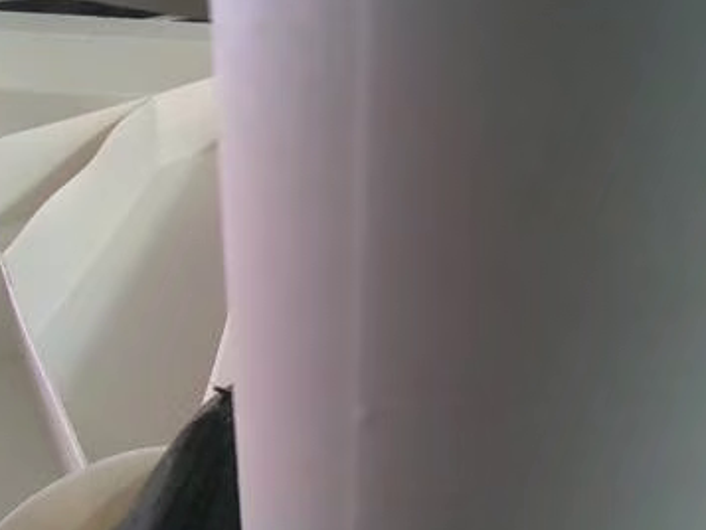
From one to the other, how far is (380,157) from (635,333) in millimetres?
19

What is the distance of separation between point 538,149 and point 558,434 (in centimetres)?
1.9

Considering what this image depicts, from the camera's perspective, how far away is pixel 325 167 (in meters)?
0.052

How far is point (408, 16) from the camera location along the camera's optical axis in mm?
46

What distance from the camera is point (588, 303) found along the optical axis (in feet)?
0.159

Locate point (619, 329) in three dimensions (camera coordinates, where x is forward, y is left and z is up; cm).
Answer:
(4.9, -1.6, -0.4)

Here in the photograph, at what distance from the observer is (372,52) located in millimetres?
47

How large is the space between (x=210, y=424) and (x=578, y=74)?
0.043 meters

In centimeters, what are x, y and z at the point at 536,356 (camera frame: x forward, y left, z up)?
(5.0, -1.2, -0.6)

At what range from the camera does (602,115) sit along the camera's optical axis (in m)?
0.045

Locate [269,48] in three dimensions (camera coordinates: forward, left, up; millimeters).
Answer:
(52, 5, 14)

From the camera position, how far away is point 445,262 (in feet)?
0.162

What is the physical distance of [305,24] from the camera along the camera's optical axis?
5.0cm

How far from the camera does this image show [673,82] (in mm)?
44

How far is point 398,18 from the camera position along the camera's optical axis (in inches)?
1.81
